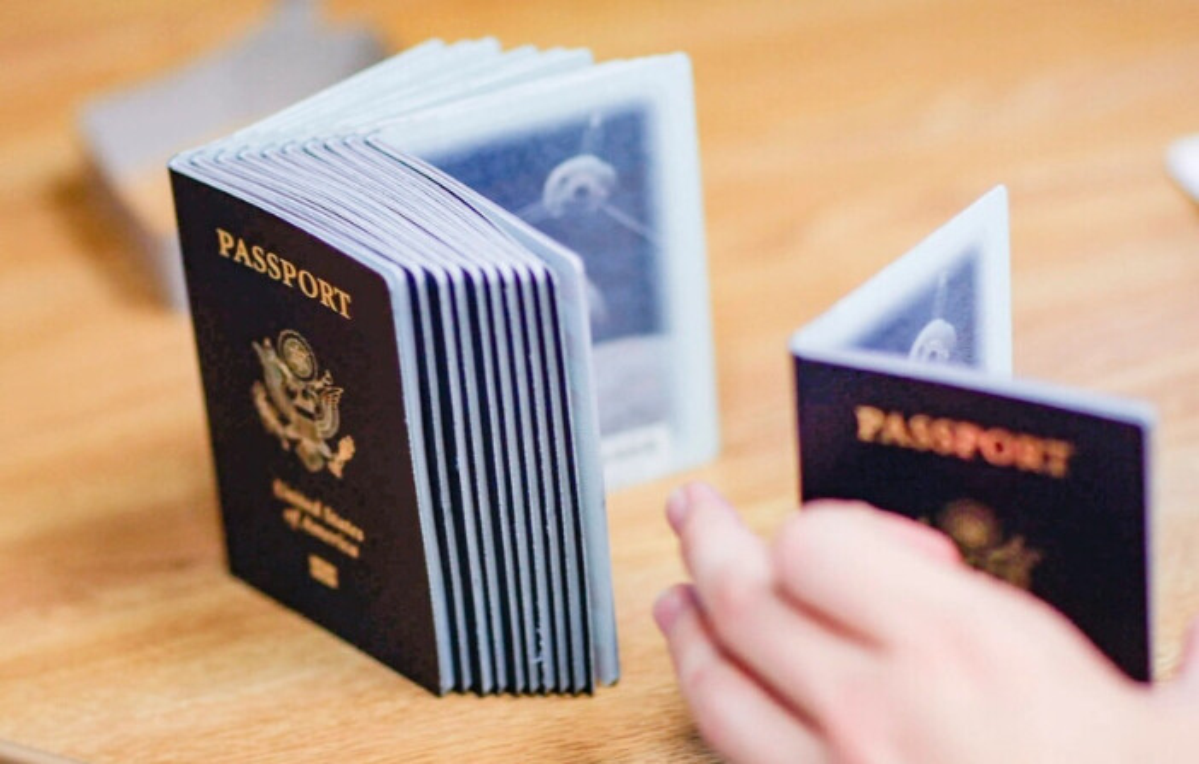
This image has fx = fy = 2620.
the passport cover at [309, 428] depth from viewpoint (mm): 715
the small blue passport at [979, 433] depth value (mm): 616
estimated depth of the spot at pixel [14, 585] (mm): 776
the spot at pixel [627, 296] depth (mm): 784
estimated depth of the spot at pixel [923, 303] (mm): 661
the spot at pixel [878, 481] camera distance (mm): 643
